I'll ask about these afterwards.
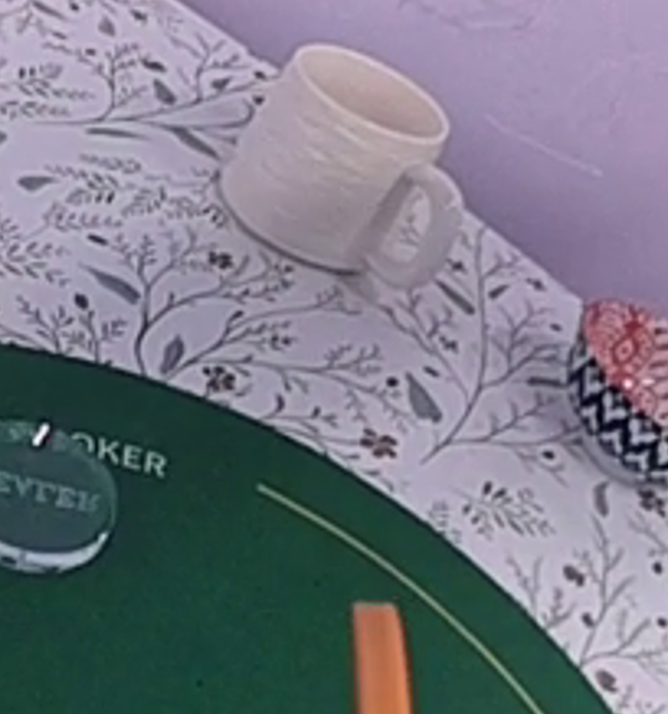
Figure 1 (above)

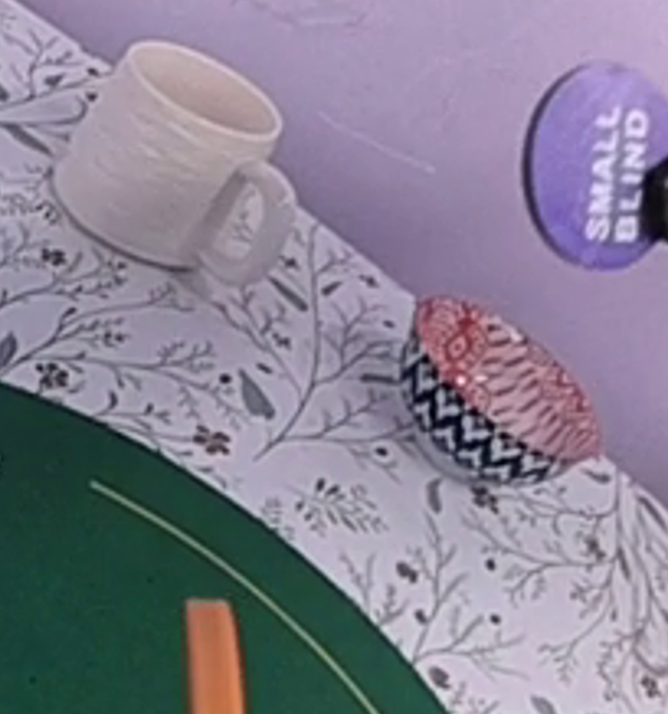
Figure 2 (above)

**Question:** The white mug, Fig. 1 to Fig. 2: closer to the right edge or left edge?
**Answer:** Left edge.

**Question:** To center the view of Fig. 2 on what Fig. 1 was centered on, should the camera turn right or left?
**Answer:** Left.

